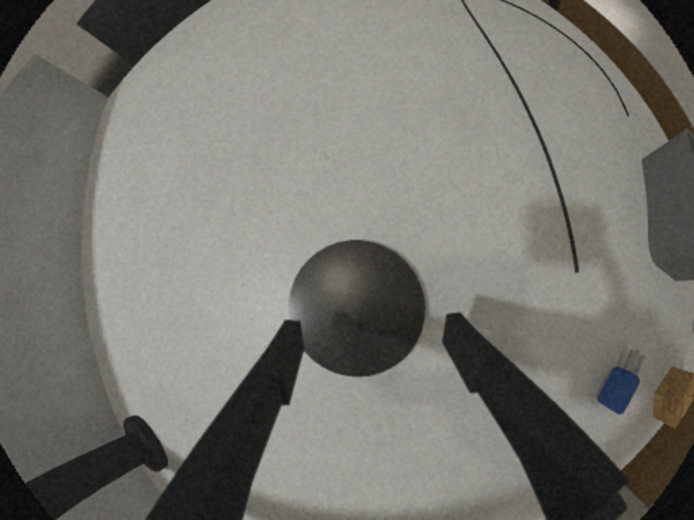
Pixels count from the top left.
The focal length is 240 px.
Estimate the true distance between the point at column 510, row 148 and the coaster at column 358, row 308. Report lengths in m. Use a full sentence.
The point at column 510, row 148 and the coaster at column 358, row 308 sit about 0.163 m from each other.
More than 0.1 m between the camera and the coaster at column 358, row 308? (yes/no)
Yes
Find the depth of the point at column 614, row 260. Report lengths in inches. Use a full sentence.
From the lens, the point at column 614, row 260 is about 4.4 in away.
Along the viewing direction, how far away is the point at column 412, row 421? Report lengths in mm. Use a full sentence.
The point at column 412, row 421 lies at roughly 139 mm from the camera.
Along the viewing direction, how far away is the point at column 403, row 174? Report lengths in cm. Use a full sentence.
The point at column 403, row 174 is at a depth of 15.8 cm.
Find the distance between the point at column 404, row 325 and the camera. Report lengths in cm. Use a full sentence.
Along the camera's viewing axis, the point at column 404, row 325 is 14.4 cm out.
